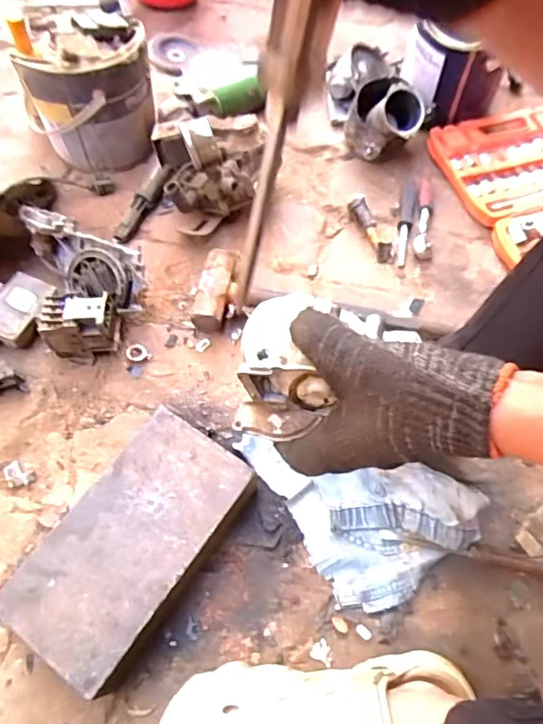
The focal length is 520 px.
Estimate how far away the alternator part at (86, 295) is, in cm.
61.8
